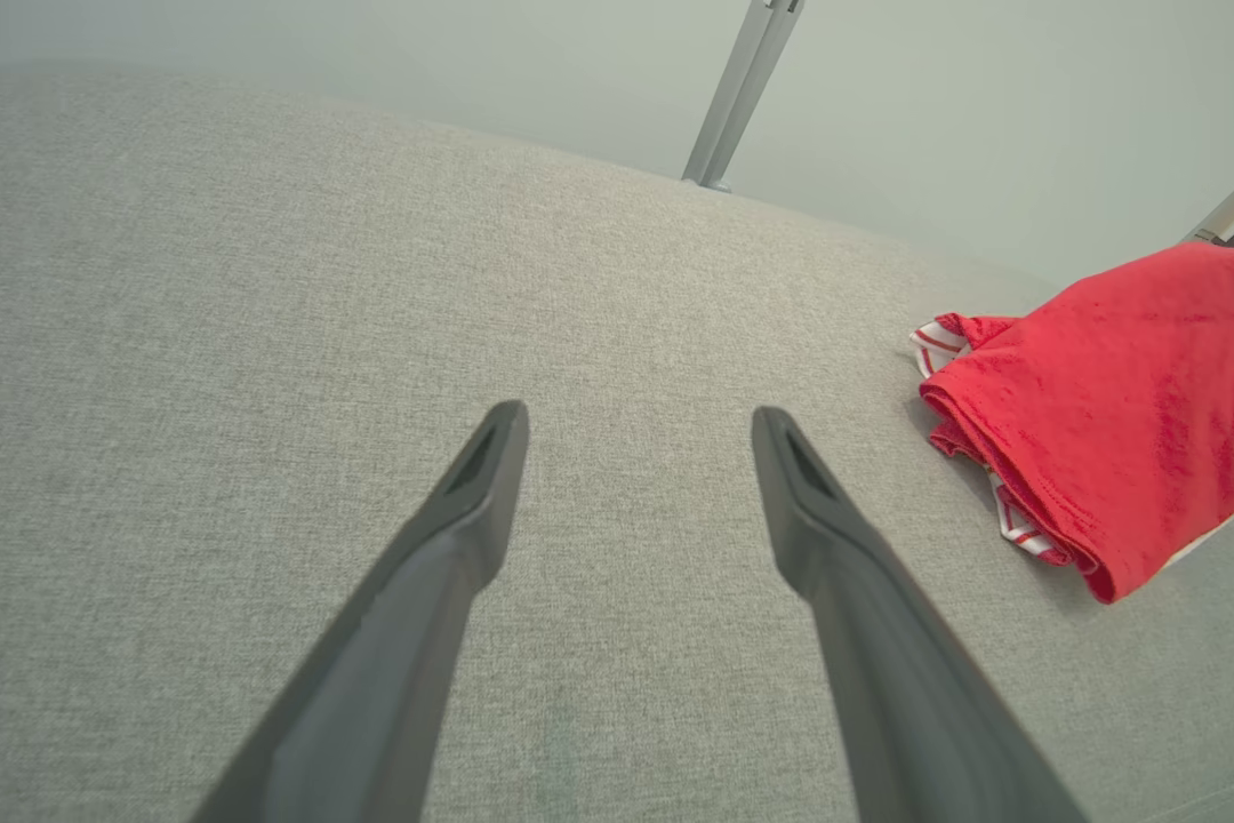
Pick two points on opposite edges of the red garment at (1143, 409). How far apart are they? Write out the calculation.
Physical span ≈ 15.2 cm
Edge pixels: (1103, 273), (1184, 546)
Span in the image = √((1184 − 1103)² + (546 − 273)²) = 285 px
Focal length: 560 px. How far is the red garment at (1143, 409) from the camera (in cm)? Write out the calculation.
Distance from the camera = focal length × physical span ÷ span in the image = 560 × 15.2 ÷ 285 = 29.9 cm
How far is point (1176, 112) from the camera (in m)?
0.752
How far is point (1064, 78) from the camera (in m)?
0.710
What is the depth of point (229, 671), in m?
0.155
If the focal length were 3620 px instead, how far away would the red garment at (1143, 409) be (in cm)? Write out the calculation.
Distance from the camera = focal length × physical span ÷ span in the image = 3620 × 15.2 ÷ 285 = 193.1 cm
